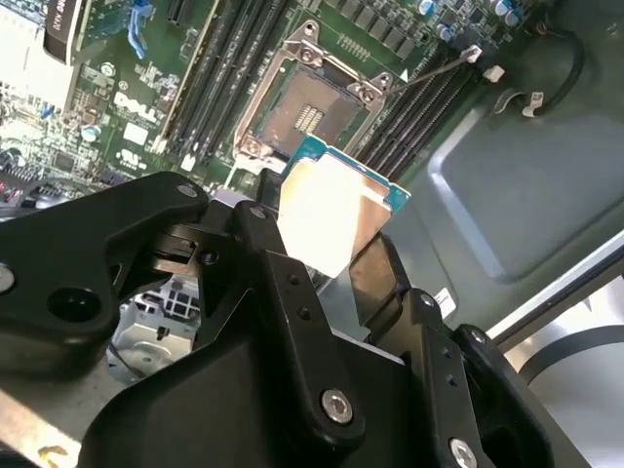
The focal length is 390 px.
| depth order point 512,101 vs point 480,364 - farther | point 512,101 |
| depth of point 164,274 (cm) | 9.9 |
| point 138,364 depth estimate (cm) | 27.4 |
